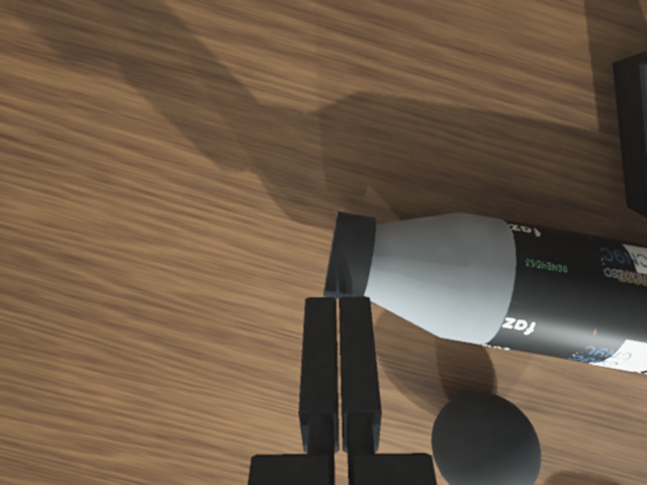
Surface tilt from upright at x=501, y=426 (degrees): 24
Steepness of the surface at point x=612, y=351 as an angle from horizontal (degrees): 18
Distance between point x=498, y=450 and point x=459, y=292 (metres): 0.073
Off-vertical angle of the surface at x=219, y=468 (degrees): 90
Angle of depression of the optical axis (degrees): 66
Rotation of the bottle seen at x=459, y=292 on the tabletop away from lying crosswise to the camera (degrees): 9
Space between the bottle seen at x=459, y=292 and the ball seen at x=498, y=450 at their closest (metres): 0.032
